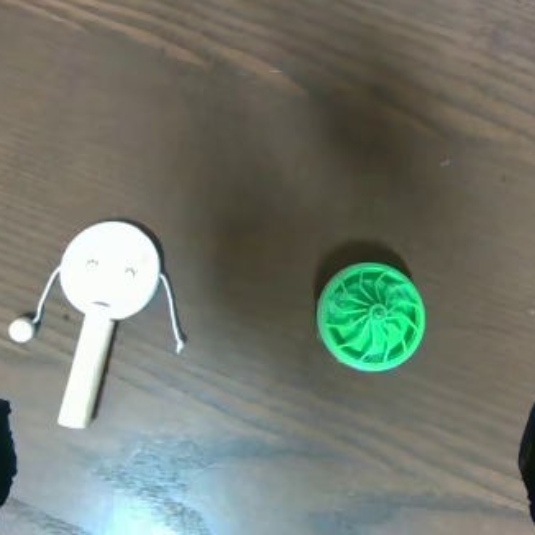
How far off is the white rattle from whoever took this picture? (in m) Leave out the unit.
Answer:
0.268
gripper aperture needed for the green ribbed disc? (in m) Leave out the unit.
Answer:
0.052
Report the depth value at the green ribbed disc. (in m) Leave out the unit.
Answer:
0.252
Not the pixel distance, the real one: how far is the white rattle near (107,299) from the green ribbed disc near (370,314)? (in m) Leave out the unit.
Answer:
0.130
